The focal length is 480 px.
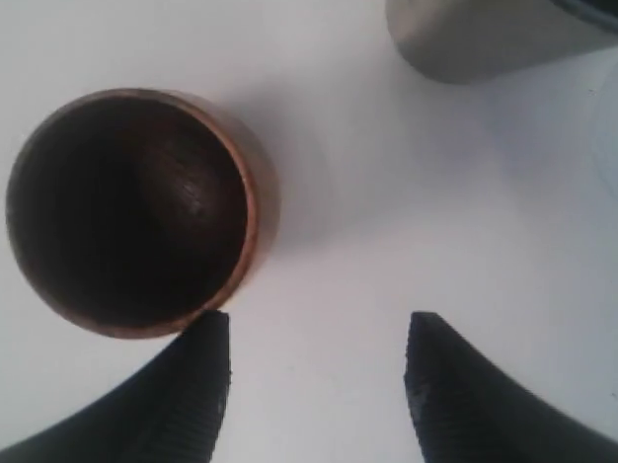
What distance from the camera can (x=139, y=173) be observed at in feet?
0.611

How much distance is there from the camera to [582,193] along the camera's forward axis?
0.217m

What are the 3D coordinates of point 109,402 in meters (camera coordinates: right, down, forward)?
(-0.031, 0.026, 0.078)

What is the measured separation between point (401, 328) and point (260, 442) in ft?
0.267

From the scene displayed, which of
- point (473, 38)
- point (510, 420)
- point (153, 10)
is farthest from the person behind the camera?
point (153, 10)

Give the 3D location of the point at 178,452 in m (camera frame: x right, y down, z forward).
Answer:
(-0.021, 0.036, 0.082)

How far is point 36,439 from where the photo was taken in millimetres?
66

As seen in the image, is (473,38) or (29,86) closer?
(473,38)

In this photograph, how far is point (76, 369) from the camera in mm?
218

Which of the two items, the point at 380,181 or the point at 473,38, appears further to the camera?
the point at 380,181

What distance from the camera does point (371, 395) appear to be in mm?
222

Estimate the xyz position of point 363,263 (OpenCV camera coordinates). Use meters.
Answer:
(0.024, 0.014, 0.217)

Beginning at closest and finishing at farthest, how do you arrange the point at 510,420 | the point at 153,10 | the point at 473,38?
the point at 510,420, the point at 473,38, the point at 153,10

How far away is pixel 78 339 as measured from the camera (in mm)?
217

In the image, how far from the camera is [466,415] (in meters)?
0.082

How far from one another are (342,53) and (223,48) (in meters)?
0.051

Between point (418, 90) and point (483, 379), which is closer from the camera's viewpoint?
point (483, 379)

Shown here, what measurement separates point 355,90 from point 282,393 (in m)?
0.138

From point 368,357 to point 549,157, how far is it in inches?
4.71

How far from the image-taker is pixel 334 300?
218 mm

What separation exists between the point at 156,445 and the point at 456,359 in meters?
0.054

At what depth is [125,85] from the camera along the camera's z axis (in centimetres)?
20.7
